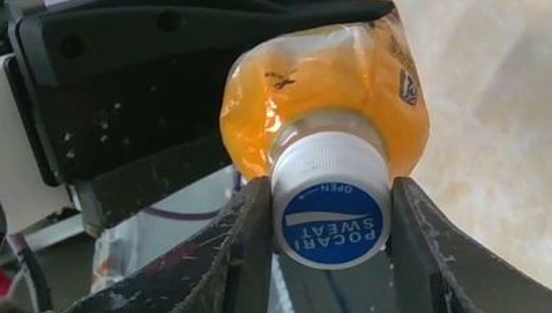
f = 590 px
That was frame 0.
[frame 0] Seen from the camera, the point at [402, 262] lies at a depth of 4 in.
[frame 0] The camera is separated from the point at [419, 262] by 4 in.
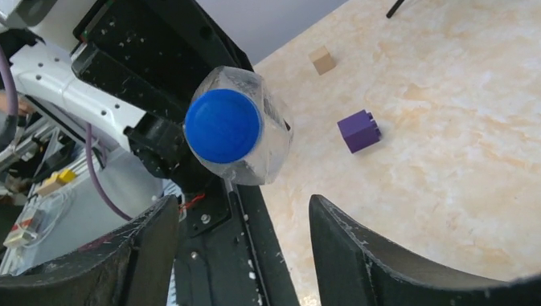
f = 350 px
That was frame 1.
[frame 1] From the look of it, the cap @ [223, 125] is 5 in from the camera.
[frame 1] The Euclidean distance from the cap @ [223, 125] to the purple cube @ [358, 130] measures 12 in.
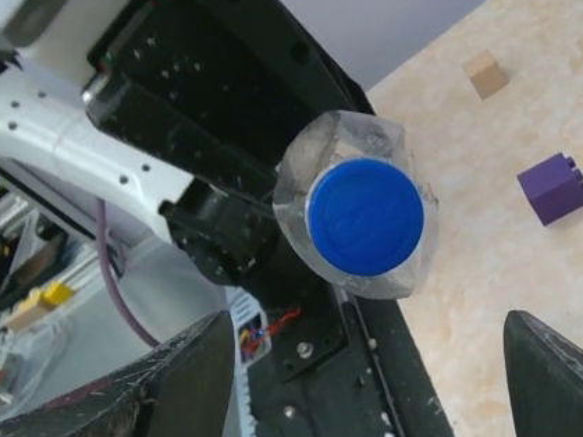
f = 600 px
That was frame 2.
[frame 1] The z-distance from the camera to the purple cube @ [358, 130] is 17 in.
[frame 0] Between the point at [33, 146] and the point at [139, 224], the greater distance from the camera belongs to the point at [139, 224].
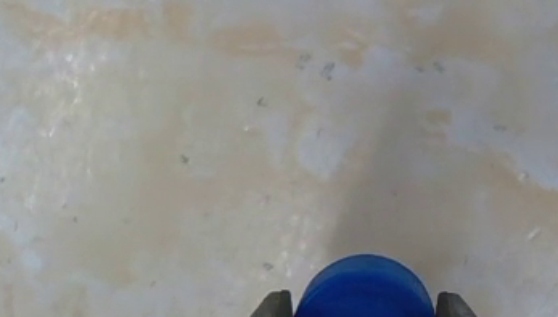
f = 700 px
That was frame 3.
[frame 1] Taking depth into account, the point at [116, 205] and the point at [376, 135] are 19 in apart.
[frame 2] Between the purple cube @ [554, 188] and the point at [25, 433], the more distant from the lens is the purple cube @ [554, 188].
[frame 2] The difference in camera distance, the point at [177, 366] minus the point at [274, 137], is -6 in.
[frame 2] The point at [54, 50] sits 9 in from the camera.
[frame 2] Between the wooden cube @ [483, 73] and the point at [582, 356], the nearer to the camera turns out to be the point at [582, 356].
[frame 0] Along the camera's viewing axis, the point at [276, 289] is 20 in out.
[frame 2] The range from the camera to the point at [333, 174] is 6 in.
